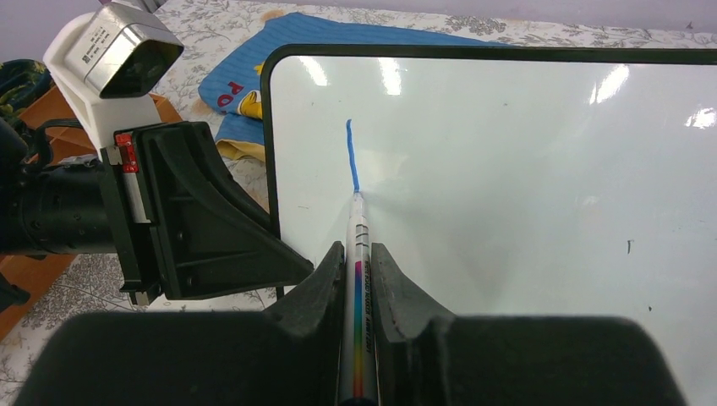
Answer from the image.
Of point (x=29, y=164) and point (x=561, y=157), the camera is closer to point (x=561, y=157).
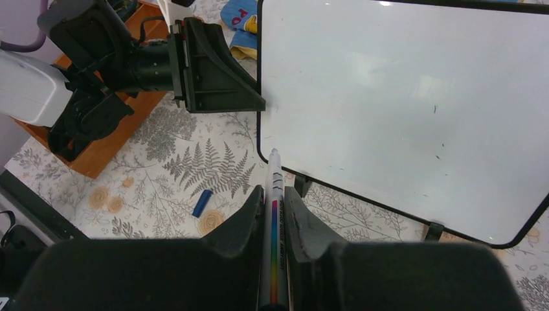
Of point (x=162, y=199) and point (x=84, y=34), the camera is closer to point (x=84, y=34).
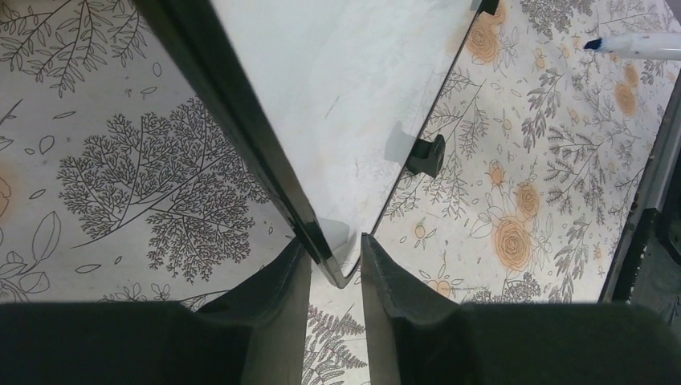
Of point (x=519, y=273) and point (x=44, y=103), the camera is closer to point (x=44, y=103).
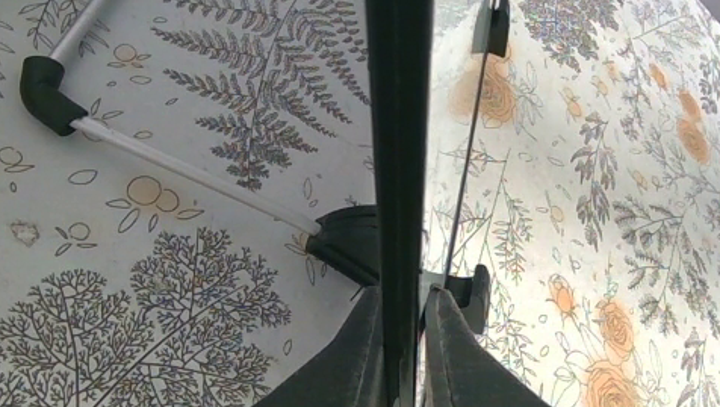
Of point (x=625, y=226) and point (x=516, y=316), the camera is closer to point (x=516, y=316).
